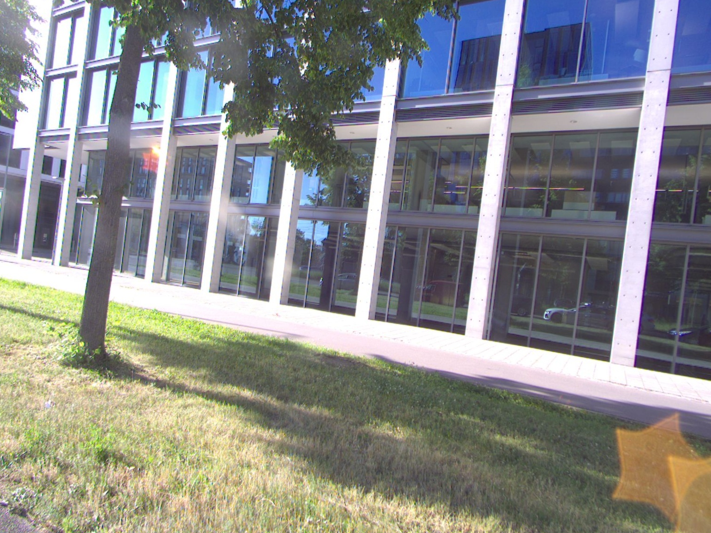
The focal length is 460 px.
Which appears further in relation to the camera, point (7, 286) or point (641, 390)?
point (7, 286)

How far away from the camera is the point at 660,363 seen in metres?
14.7

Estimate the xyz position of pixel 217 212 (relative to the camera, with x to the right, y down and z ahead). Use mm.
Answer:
(-5797, -2171, 19113)

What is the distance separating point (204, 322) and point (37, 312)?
3.45 meters

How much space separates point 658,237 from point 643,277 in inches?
88.2

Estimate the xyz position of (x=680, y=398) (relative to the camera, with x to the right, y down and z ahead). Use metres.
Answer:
(6.00, 2.36, 8.77)

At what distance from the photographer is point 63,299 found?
11.7 meters

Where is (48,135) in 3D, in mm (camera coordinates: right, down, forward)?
(-17955, -7376, 26167)

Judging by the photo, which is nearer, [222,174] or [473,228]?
[473,228]

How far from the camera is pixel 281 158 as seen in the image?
745 cm

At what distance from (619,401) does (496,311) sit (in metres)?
9.12

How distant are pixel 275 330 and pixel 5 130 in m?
44.9

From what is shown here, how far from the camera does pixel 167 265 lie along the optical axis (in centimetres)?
2593

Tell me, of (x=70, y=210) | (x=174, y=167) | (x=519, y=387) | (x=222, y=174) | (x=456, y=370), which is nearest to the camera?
(x=519, y=387)

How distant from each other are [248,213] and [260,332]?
1120 centimetres

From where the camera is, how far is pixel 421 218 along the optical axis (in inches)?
659

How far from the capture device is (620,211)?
14055 millimetres

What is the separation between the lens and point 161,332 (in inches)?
315

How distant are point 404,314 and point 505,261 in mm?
4344

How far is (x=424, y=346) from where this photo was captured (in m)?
11.1

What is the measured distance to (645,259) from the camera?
11.9m

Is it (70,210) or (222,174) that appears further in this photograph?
(70,210)

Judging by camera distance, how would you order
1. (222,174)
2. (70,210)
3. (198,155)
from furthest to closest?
(70,210) > (198,155) > (222,174)
